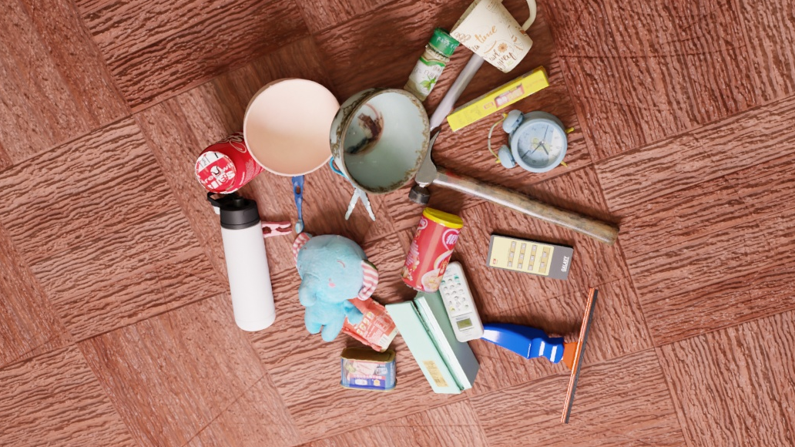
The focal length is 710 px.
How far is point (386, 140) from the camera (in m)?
1.01
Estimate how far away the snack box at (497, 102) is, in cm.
103.0
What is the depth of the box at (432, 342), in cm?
119.2
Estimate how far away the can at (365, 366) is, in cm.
123.5
